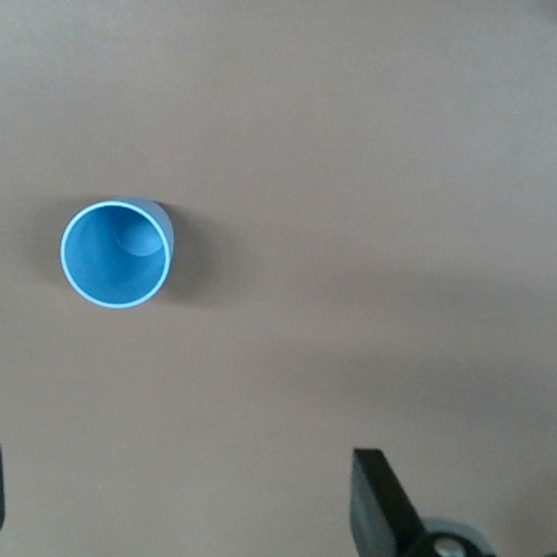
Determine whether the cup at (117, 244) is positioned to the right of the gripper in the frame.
No
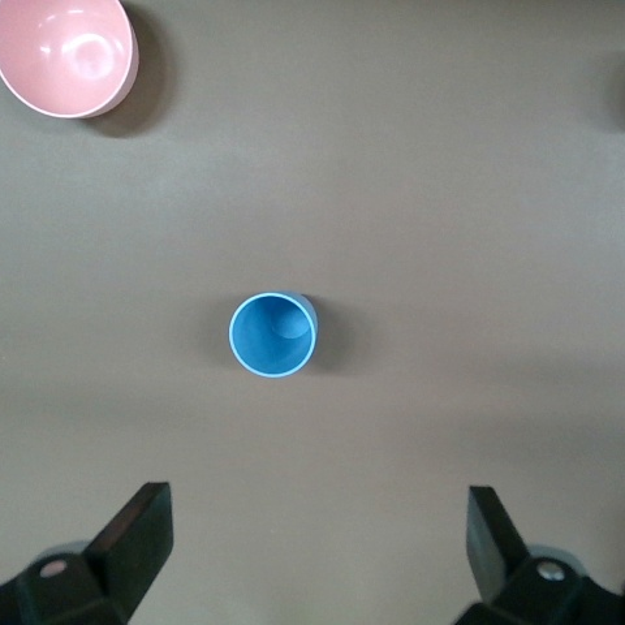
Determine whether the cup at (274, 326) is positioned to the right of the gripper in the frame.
No
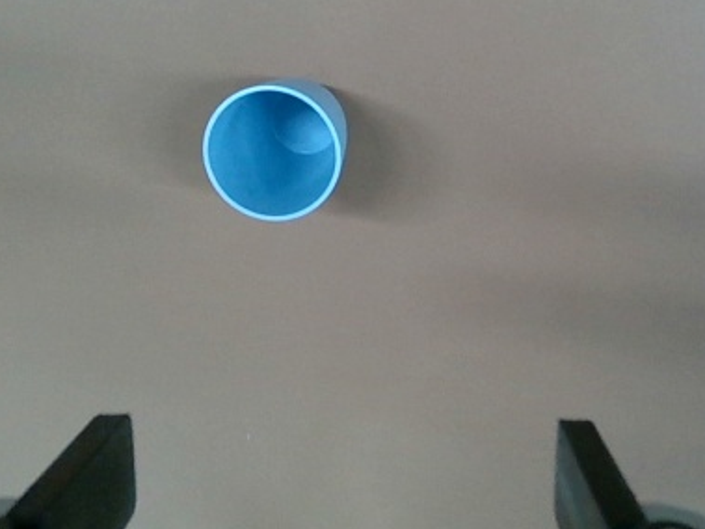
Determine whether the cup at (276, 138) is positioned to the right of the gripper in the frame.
No
